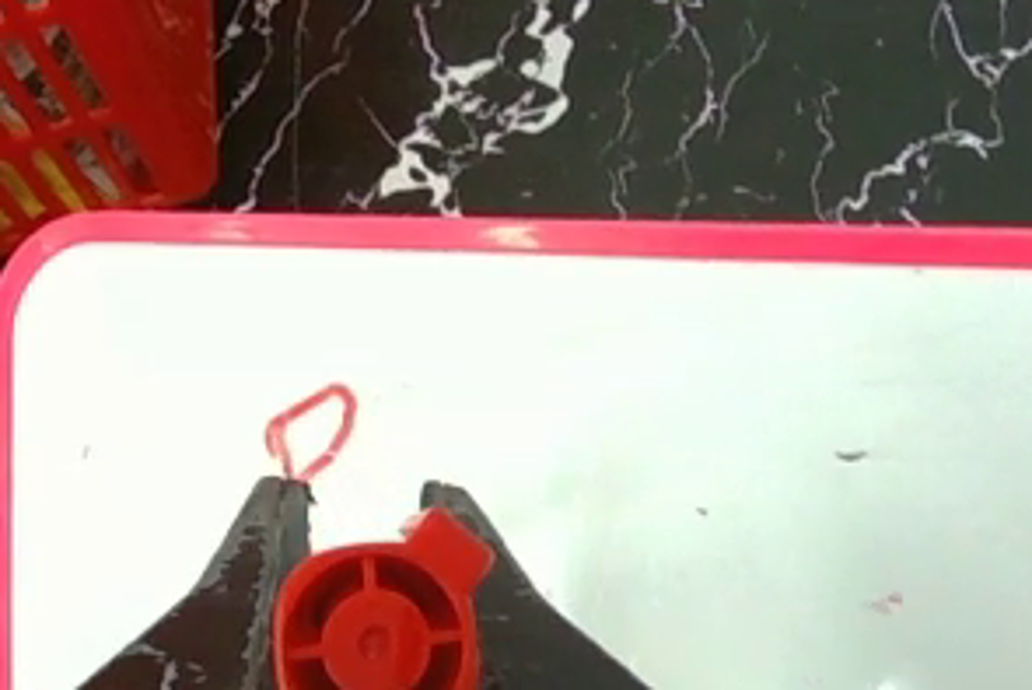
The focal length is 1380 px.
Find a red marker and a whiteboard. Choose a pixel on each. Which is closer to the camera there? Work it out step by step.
Red marker: pixel (372, 614), depth ≈ 9.1 cm
Whiteboard: pixel (879, 488), depth ≈ 20.1 cm
Depths: 9.1 < 20.1
Answer: red marker
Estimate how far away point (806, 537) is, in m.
0.205
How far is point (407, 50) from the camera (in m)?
0.528
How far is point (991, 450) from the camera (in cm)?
19.5
